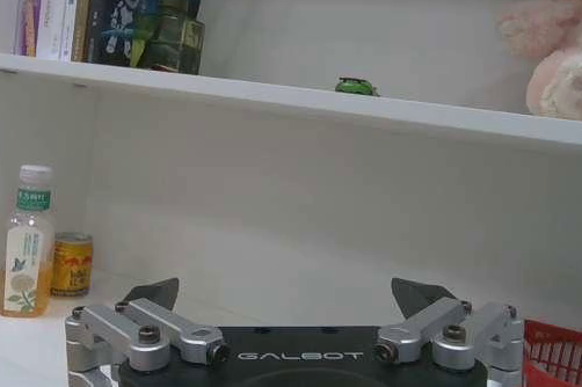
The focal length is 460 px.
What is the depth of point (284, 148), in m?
0.694
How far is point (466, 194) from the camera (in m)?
0.602
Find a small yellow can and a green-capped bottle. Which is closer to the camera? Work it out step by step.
Small yellow can: at (71, 264), depth ~ 67.8 cm
Green-capped bottle: at (24, 241), depth ~ 59.3 cm
Comparison: 59.3 < 67.8
Answer: green-capped bottle
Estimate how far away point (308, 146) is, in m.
0.680
